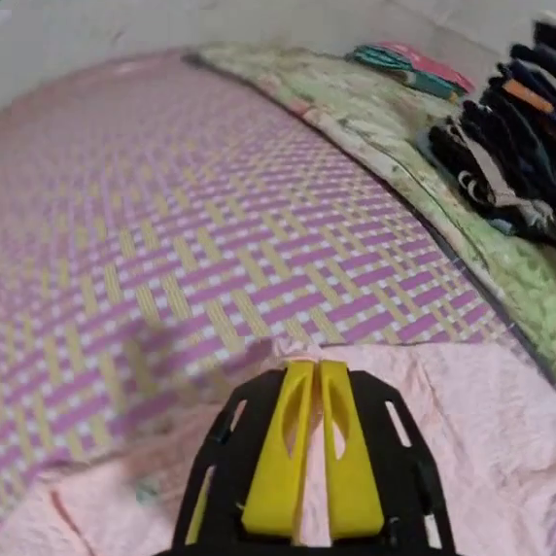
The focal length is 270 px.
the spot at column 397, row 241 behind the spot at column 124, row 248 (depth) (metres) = 0.062
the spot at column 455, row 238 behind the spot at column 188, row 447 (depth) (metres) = 0.171
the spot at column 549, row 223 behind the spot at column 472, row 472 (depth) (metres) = 0.163
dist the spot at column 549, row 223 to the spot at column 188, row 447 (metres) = 0.566
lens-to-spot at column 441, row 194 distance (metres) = 0.357
